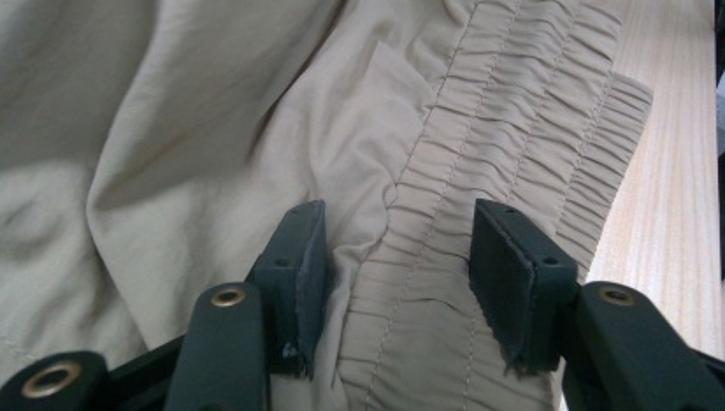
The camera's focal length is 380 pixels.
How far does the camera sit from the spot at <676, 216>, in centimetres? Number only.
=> 15.6
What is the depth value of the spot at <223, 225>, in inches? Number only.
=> 4.2
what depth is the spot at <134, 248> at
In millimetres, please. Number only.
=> 95
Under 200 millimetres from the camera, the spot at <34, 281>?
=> yes
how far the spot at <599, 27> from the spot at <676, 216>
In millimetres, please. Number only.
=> 104
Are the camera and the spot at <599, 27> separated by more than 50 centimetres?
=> no
